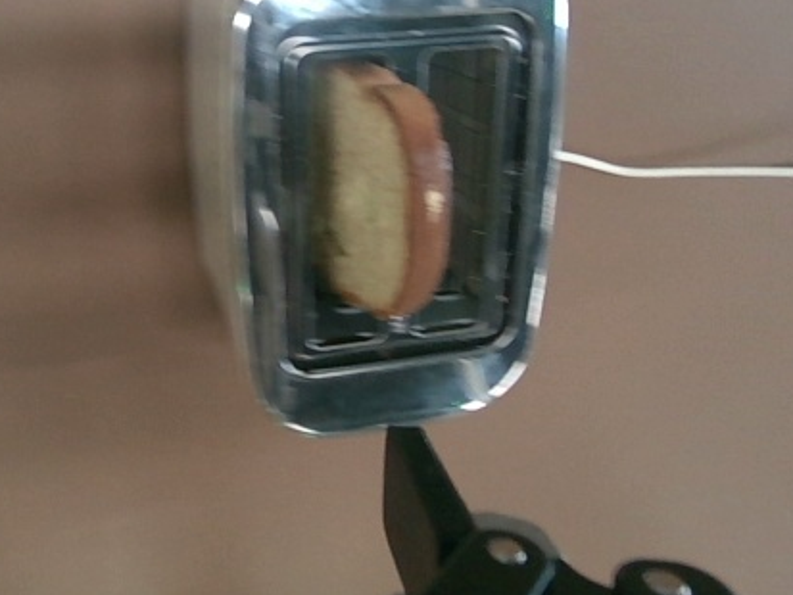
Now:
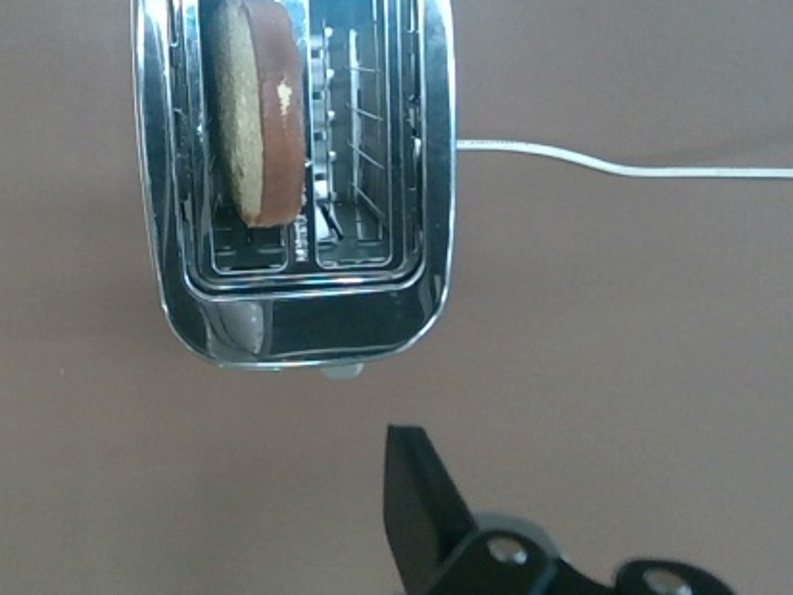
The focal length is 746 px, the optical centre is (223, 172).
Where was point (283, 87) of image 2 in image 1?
[433, 193]
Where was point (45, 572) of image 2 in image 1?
[58, 587]
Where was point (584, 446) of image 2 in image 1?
[568, 419]
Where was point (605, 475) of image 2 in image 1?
[583, 442]
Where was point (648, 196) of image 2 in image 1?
[642, 195]
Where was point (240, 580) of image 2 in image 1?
[253, 570]
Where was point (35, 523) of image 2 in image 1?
[48, 543]
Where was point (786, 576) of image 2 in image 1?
[716, 507]
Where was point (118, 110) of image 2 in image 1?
[133, 127]
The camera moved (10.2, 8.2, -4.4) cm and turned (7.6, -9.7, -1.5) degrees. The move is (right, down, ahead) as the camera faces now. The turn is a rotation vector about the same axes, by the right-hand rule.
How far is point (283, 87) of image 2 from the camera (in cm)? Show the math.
Match in image 1: (433, 193)
Lens distortion: small
With the camera's turn undone = (433, 193) rotated by (-7.6, 9.7, 1.5) degrees = (580, 306)
Parallax in x = 580 - 283 = 297 px
Pixels from centre = 580 - 223 = 357 px
Depth = (focal length * move right - pixels from centre * move ahead) / parallax = (746 * 10.2 - 357 * (-4.4)) / 297 = (7609.2 - (-1570.8)) / 297 = 9180 / 297 = 30.9 cm
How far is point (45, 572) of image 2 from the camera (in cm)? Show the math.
Match in image 1: (58, 587)
Lens distortion: small
With the camera's turn undone = (58, 587) rotated by (-7.6, 9.7, 1.5) degrees = (166, 712)
Parallax in y = 712 - 572 = 140 px
Pixels from centre = 712 - 172 = 540 px
Depth = (focal length * move down - pixels from centre * move ahead) / parallax = (746 * 8.2 - 540 * (-4.4)) / 140 = (6117.2 - (-2376)) / 140 = 8493.2 / 140 = 60.7 cm
